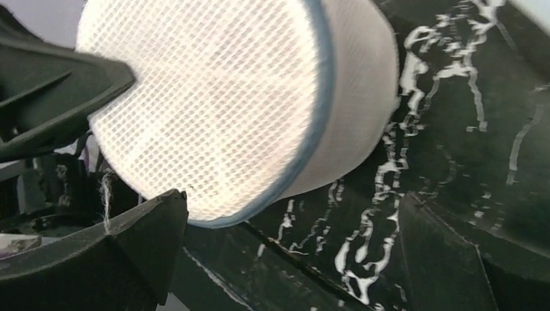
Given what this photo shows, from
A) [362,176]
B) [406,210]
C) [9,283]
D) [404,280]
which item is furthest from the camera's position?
[362,176]

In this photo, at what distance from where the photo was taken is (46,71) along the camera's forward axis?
23.2cm

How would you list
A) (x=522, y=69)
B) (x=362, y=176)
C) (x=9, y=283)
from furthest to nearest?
(x=362, y=176)
(x=522, y=69)
(x=9, y=283)

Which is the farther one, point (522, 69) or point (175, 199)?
point (522, 69)

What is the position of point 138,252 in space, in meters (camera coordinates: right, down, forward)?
(-0.036, 0.026, 0.108)

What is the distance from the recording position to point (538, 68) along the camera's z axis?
23.0 centimetres

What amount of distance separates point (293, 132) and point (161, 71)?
87mm

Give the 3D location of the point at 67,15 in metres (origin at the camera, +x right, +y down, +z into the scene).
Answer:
(-0.330, -0.224, 0.655)

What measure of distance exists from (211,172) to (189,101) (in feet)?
0.131

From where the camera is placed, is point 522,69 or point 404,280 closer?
point 522,69

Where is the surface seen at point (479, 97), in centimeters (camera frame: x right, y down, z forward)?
(13.8, -3.9, 25.3)

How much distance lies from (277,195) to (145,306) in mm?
91

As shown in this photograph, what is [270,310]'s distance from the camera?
1.216ft

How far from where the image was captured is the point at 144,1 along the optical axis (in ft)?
0.700

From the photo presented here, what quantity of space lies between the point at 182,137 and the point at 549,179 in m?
0.218

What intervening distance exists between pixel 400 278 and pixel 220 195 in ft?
0.536

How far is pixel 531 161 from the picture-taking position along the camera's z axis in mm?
231

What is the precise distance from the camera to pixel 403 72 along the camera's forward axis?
290mm

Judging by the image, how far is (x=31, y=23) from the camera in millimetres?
629

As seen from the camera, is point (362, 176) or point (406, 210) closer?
point (406, 210)

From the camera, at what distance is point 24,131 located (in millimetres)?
236

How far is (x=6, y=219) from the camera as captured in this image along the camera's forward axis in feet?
1.316

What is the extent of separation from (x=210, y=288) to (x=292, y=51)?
1.057ft
